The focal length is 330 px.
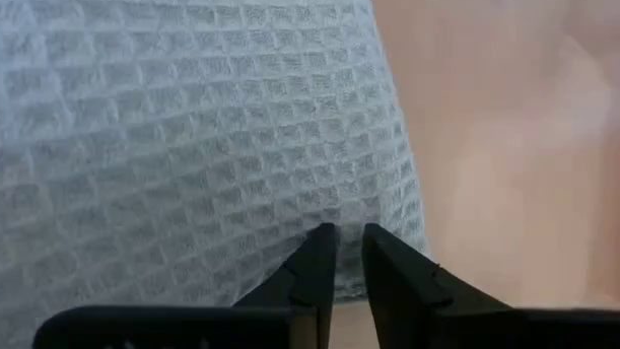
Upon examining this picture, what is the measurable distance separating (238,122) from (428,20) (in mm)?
100

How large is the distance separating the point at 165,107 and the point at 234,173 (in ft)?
0.089

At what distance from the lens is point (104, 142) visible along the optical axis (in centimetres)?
8.7

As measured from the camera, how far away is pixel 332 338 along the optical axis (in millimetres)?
108

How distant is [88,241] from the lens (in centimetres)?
8.4

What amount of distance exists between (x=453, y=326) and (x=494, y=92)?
141mm

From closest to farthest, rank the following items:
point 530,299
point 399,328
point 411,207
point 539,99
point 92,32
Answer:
point 399,328, point 92,32, point 411,207, point 530,299, point 539,99

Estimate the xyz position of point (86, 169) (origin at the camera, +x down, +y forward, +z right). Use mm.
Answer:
(-1, 85, -58)

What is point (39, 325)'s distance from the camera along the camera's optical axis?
7.9 centimetres

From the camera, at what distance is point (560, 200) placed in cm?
16.4

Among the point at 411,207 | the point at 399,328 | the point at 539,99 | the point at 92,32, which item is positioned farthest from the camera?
the point at 539,99

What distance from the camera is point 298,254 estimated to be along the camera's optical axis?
7.7 centimetres

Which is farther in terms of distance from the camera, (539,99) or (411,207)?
(539,99)

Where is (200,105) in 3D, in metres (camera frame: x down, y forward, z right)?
(-0.020, 0.097, -0.032)

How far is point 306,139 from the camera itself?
0.108m

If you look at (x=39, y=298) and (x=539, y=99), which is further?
(x=539, y=99)

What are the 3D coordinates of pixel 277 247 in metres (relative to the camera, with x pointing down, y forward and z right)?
(0.023, 0.104, -0.010)

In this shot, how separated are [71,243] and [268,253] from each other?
52mm

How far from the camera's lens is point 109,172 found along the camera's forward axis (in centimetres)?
8.7

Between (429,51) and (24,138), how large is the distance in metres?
0.143

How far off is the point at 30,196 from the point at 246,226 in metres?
0.054

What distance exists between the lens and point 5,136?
0.260 ft

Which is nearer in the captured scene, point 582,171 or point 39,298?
point 39,298
